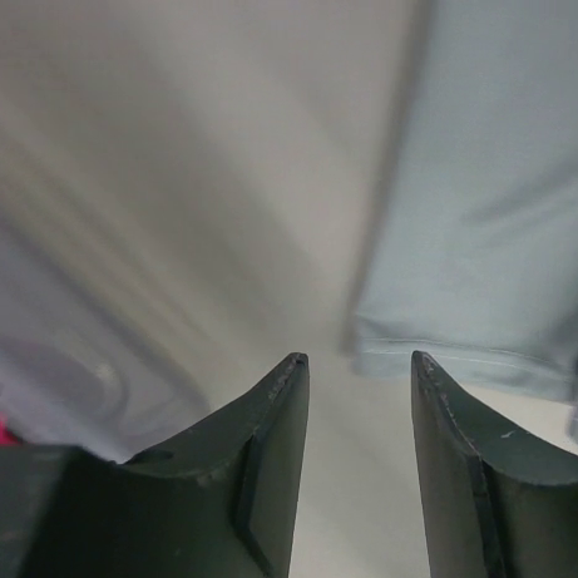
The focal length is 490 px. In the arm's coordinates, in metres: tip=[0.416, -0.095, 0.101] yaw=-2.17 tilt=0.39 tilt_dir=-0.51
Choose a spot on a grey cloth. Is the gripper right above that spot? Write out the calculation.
Grey cloth: pixel (562, 256)
Where the gripper would land: (366, 260)
Gap right in the picture ≈ 0.088 m
Gap up in the picture ≈ 0.002 m
Picture right, in the arm's axes = (cos(yaw), sin(yaw)) = (cos(-2.17), sin(-2.17)) = (-0.564, -0.826)
Picture up, in the arm's axes = (-sin(yaw), cos(yaw)) = (0.826, -0.564)
Move = gap right × picture right + gap up × picture up = 0.088 × (-0.564, -0.826) + 0.002 × (0.826, -0.564) = (-0.048, -0.074) m
Goal = tip + move = (0.416, -0.095) + (-0.048, -0.074) = (0.368, -0.169) m
Distance to move = √((-0.048)² + (-0.074)²) = 0.088 m
Lined up (within 0.02 m)? 0.088 ≥ 0.02, so no
